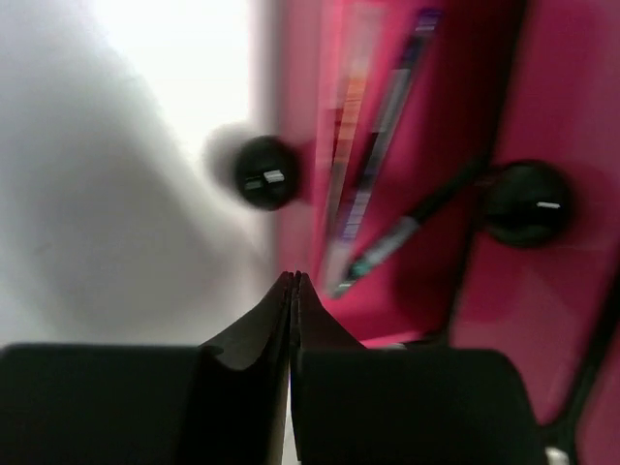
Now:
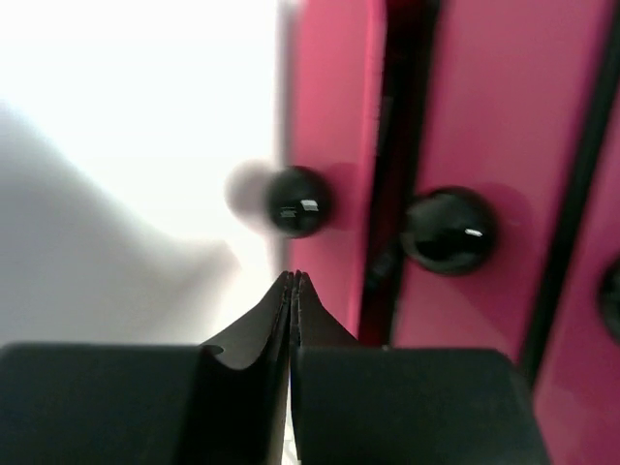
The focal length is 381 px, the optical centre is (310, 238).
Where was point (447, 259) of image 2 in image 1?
[517, 229]
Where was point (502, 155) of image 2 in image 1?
[582, 130]
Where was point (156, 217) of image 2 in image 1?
hidden
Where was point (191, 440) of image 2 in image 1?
on the gripper
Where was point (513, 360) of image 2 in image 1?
[583, 336]
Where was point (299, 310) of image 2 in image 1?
on the gripper
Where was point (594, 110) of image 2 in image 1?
out of view
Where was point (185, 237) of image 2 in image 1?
hidden
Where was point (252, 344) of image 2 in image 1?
on the gripper
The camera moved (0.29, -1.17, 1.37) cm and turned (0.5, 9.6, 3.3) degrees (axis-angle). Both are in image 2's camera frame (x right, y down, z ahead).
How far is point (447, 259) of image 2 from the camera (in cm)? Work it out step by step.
Same point in image 1: (517, 229)
Lens distortion: small
Without the rotation = (517, 229) rotated by (-0.5, -9.6, -3.3) degrees = (440, 224)
Parallax in y = 224 − 259 = -35 px
Pixels from centre = 224 − 238 = -14 px
Depth = (focal length × move down − pixels from centre × move ahead) / parallax = (381 × (-1.17) − (-14) × 1.37) / (-35) = (-445.77 − (-19.18)) / (-35) = -426.59 / (-35) = 12.2 cm
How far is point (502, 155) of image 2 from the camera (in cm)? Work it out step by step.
Same point in image 1: (582, 130)
Lens distortion: small
Without the rotation = (582, 130) rotated by (-0.5, -9.6, -3.3) degrees = (489, 131)
Parallax in y = 131 − 155 = -24 px
Pixels from centre = 131 − 238 = -107 px
Depth = (focal length × move down − pixels from centre × move ahead) / parallax = (381 × (-1.17) − (-107) × 1.37) / (-24) = (-445.77 − (-146.59)) / (-24) = -299.18 / (-24) = 12.5 cm
